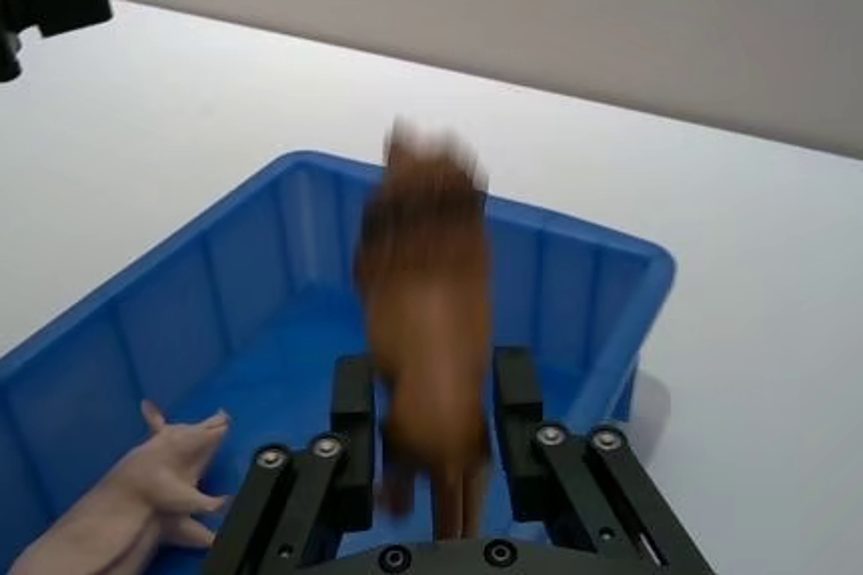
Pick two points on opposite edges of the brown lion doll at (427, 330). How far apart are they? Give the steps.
Physical span ~ 2.5 cm
Endpoints: (367, 330), (489, 330)
Span in the image = 489 - 367 = 122 px
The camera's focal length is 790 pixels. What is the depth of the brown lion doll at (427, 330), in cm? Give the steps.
Distance = focal length * physical span / span in the image = 790 * 2.5 / 122 = 16.2 cm
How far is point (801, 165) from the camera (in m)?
0.449
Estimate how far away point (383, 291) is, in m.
0.164
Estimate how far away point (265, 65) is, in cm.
59.4
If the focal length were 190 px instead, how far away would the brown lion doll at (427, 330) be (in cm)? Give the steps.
Distance = focal length * physical span / span in the image = 190 * 2.5 / 122 = 3.9 cm
